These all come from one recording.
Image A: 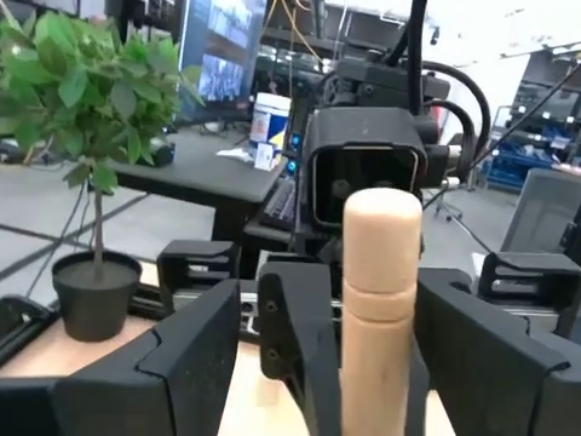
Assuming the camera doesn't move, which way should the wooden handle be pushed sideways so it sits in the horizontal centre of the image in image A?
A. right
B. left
B

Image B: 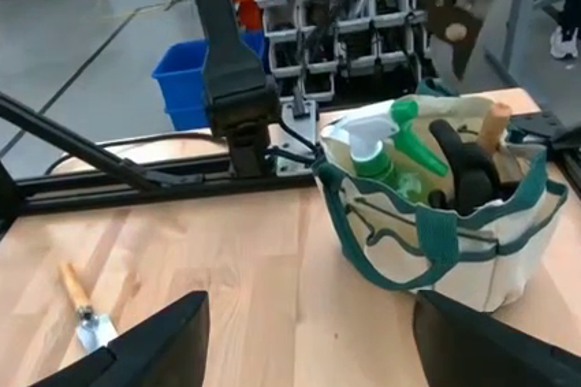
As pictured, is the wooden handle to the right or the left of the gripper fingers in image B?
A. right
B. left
A

